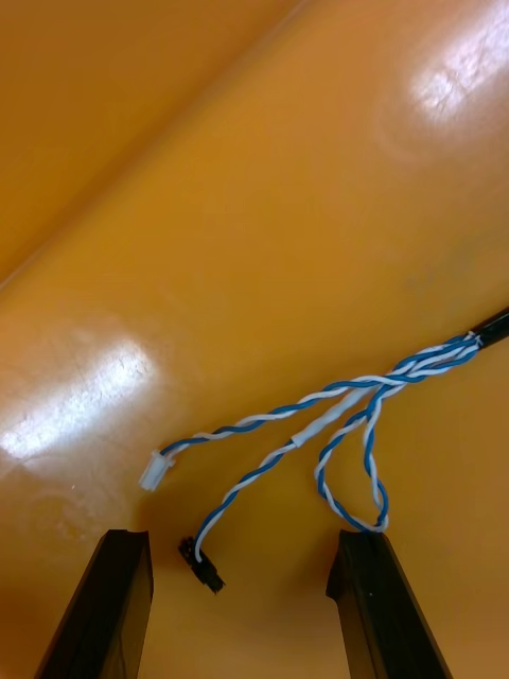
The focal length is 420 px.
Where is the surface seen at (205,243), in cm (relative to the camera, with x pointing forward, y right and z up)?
(9.5, -0.9, 2.2)

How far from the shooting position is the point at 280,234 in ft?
0.31

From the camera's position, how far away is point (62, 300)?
100mm

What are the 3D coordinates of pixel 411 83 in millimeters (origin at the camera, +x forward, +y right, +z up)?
(87, 35, 54)

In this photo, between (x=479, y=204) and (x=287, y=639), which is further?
(x=287, y=639)

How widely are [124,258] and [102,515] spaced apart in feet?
0.22

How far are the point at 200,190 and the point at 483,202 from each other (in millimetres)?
61

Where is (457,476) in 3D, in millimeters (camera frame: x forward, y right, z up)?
(99, 51, -33)

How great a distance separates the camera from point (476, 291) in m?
0.09

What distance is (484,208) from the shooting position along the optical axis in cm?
8.9

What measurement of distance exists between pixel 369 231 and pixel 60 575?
119mm

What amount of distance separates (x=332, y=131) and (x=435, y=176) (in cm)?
2.4

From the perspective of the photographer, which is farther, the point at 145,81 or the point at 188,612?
the point at 188,612

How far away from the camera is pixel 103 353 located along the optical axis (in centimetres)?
10.2

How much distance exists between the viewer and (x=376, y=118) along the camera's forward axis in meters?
0.09

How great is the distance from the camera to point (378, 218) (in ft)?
0.30

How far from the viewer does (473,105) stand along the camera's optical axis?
0.09 m

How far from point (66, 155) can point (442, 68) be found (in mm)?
78

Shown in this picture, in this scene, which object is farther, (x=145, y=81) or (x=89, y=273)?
(x=89, y=273)

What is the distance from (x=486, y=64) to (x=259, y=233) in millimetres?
58

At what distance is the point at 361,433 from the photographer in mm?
99
